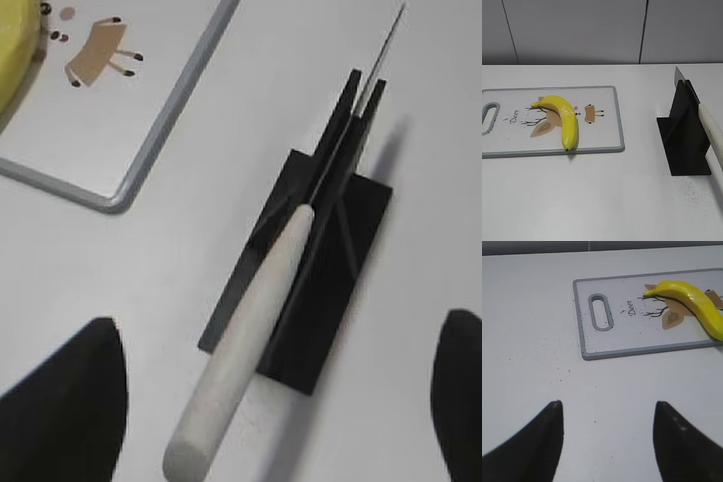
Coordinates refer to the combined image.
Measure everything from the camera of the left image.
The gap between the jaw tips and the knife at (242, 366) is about 14 cm.
